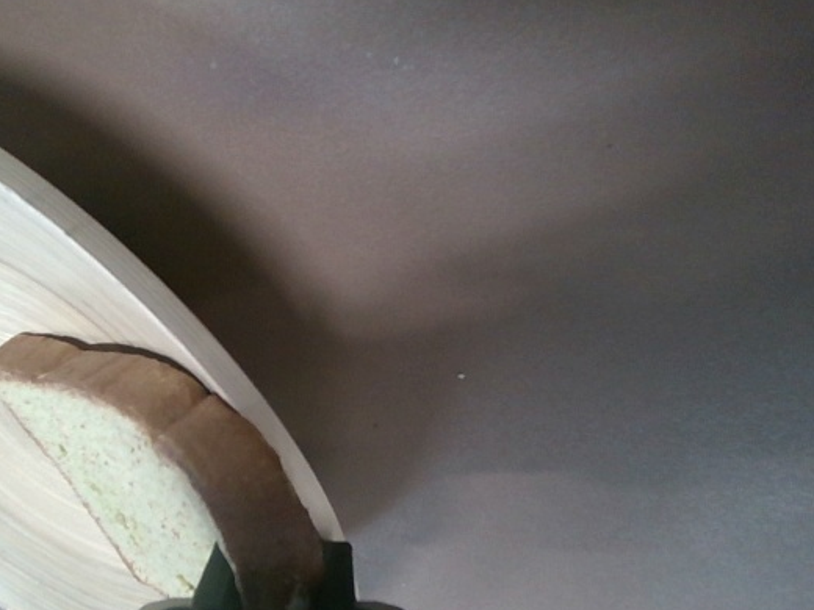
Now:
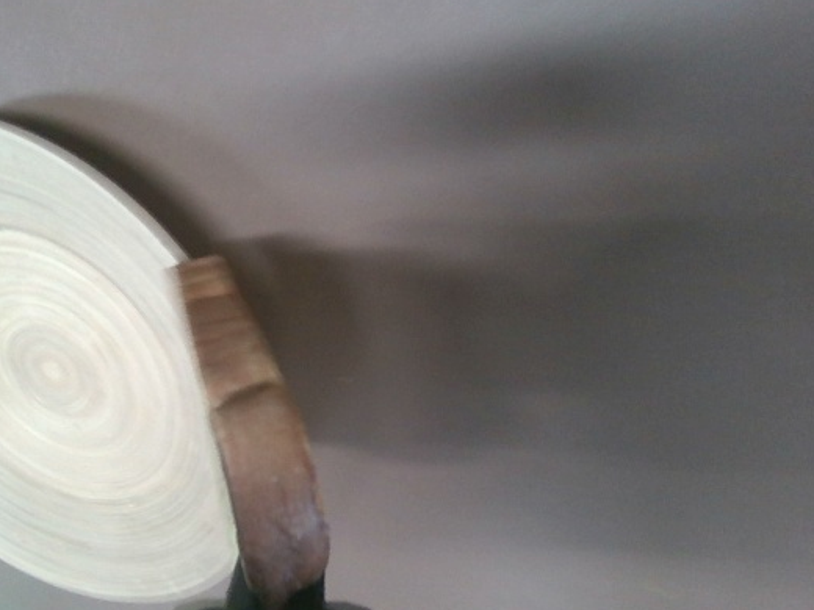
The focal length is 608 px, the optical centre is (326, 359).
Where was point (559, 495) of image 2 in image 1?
out of view
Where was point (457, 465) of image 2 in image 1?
[711, 500]
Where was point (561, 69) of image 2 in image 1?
out of view
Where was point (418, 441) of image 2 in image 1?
[622, 465]
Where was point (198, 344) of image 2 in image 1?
moved
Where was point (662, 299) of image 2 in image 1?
out of view
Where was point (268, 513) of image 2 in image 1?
moved
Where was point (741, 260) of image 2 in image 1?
out of view
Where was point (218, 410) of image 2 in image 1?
moved
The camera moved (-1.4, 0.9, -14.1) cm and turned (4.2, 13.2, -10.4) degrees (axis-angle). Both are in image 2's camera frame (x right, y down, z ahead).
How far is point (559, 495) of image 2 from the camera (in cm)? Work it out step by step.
In image 1: out of view, so can't triangulate
Depth by eye ≈ 30.6 cm
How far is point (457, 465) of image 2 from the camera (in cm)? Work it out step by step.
In image 1: (711, 500)
Lens distortion: small
Without the rotation = (711, 500) rotated by (-4.2, -13.2, 10.4) degrees = (512, 581)
Disparity in y = 581 - 465 = 116 px
Pixels from centre = 581 - 359 = 222 px
Depth = (focal length * move down - pixels from centre * move ahead) / disparity = (608 * 0.9 - 222 * (-14.1)) / 116 = (547.2 - (-3130.2)) / 116 = 3677.4 / 116 = 31.7 cm
